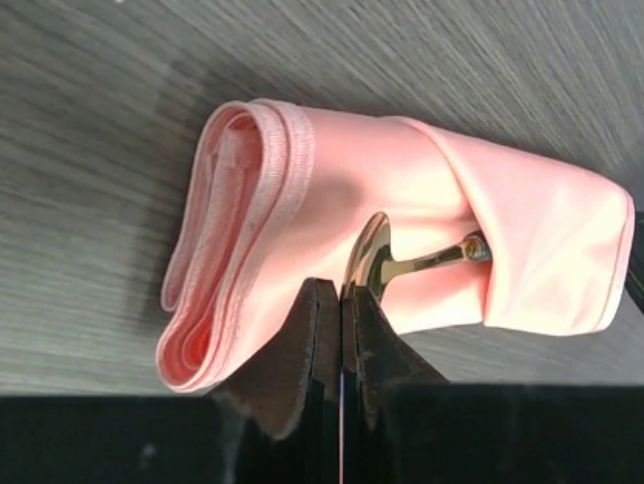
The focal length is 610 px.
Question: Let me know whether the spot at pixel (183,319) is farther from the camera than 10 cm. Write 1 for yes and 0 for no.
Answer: 1

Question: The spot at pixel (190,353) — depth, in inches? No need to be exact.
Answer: 6 in.

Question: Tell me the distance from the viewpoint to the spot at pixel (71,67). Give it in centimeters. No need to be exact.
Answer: It's about 13 cm away.

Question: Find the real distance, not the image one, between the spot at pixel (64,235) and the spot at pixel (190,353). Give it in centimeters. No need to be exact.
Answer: Somewhere around 4 cm.

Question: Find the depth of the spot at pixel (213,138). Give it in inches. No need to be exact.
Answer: 6 in, roughly.

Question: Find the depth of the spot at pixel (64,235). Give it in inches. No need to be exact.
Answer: Close to 6 in.

